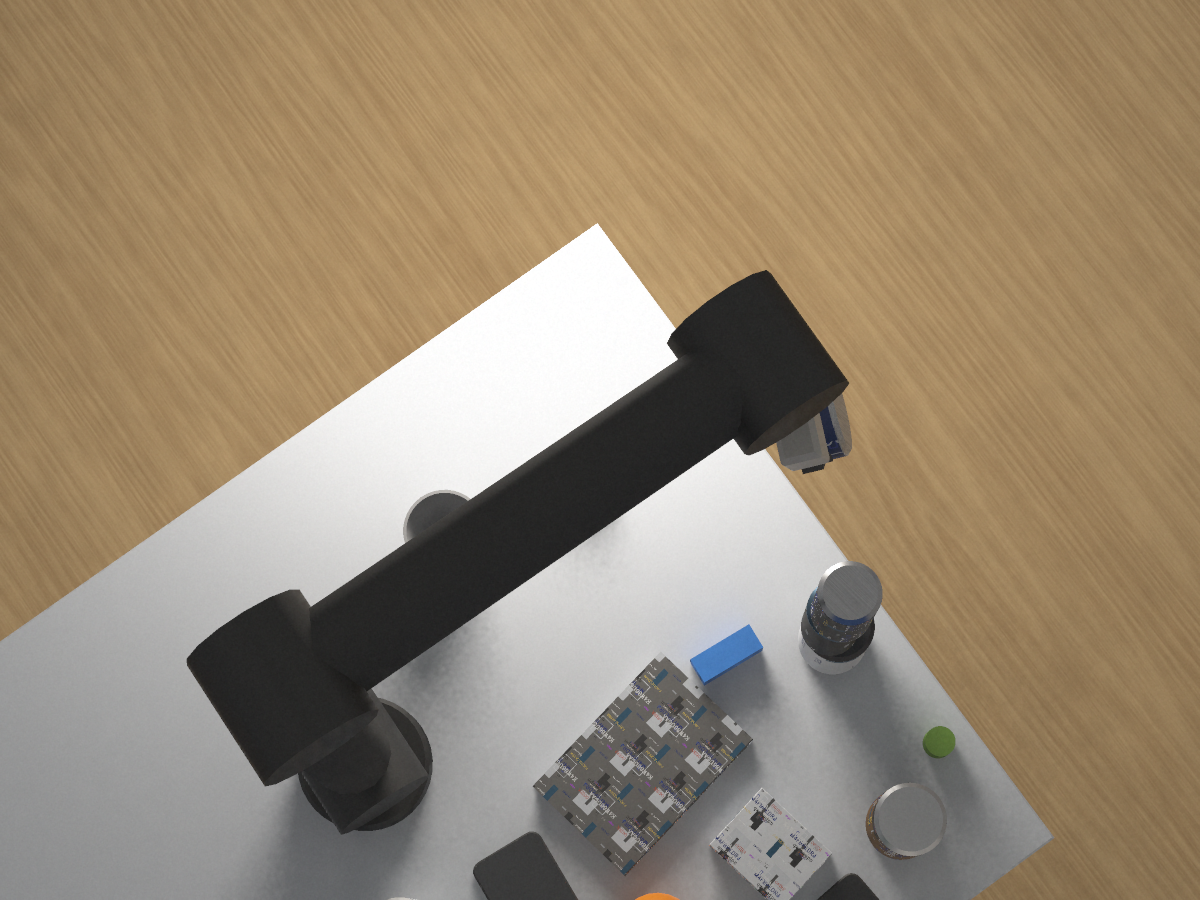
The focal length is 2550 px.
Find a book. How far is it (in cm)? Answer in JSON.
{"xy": [642, 763], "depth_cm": 242.5}
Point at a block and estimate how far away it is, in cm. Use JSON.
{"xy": [726, 654], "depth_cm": 242.9}
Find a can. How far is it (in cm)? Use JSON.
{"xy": [846, 601], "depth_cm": 207.5}
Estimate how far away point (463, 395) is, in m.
2.52
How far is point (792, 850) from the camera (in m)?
2.40
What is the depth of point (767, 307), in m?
1.91
